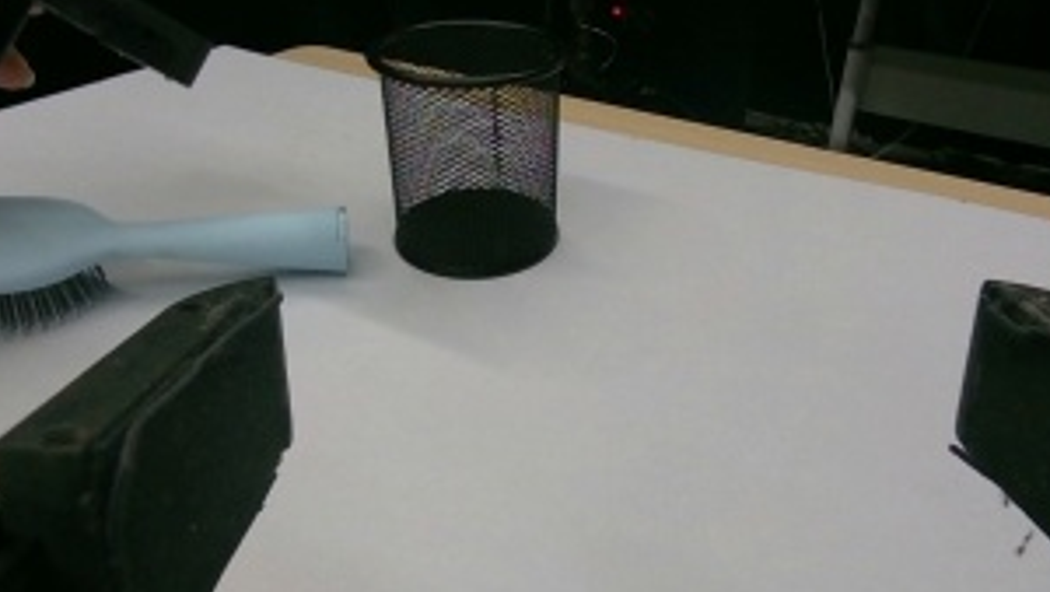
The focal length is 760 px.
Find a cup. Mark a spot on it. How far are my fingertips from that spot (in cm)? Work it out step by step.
Where the fingertips would meet: pixel (615, 306), depth ≈ 11.2 cm
Cup: pixel (449, 169), depth ≈ 32.9 cm
Forward = object depth - fingertip depth = 32.9 - 11.2 = 21.7 cm
Right of the fingertips ≈ -5.4 cm
Down from the fingertips ≈ -4.6 cm
Straight-line distance = sqrt(forward^2 + right^2 + down^2) = sqrt(21.7^2 + (-5.4)^2 + (-4.6)^2) = 22.8 cm
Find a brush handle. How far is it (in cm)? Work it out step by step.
Position in the image: (271, 239)
Edge pixels: (113, 239), (348, 239)
Size in the image = 348 - 113 = 235 px
Real size ≈ 9.7 cm
Distance from the camera = focal length * real size / size in the image = 760 * 9.7 / 235 = 31.4 cm
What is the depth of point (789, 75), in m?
1.920
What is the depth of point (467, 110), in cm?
31.3
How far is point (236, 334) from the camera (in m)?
0.077
